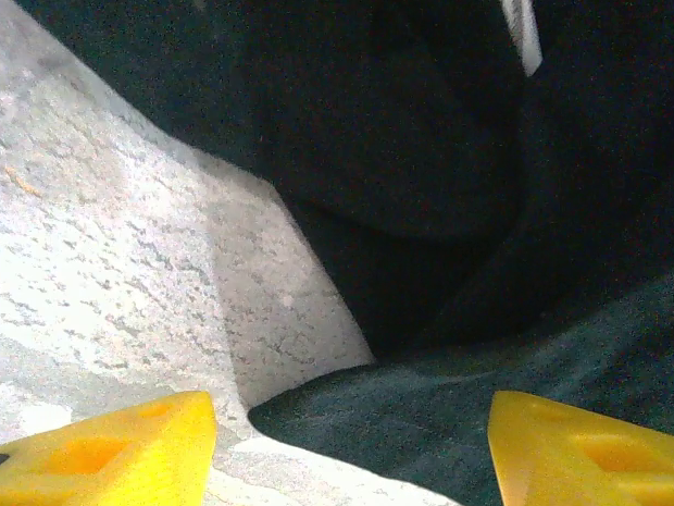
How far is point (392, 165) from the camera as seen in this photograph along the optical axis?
0.121m

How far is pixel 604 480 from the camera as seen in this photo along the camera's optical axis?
57 mm

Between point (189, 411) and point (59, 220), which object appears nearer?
point (189, 411)

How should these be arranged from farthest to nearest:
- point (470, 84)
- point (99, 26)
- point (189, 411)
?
point (470, 84) → point (99, 26) → point (189, 411)

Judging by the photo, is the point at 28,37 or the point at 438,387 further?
the point at 438,387

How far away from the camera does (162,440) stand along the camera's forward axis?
0.232 feet

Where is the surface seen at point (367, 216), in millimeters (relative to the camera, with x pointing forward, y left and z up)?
(120, -9, 10)

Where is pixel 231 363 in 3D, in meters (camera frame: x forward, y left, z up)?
(0.116, 0.029, -0.030)

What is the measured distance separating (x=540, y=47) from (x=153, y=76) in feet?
0.349

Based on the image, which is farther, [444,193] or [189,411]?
[444,193]

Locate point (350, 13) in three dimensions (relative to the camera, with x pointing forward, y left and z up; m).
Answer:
(0.113, -0.004, 0.063)

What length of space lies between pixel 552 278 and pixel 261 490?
0.105 metres

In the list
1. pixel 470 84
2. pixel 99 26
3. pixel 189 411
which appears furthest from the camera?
pixel 470 84

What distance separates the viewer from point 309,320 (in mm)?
122

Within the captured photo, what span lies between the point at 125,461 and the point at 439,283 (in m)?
0.092

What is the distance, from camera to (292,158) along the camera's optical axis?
0.379ft

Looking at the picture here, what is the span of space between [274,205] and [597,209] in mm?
95

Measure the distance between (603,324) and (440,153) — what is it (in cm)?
6.8

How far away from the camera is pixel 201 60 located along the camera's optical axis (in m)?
0.108

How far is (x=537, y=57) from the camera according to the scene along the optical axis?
12.2cm

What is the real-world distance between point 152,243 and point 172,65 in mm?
44

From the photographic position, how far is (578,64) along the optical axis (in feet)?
0.394

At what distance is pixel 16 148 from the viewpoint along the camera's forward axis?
0.331 ft
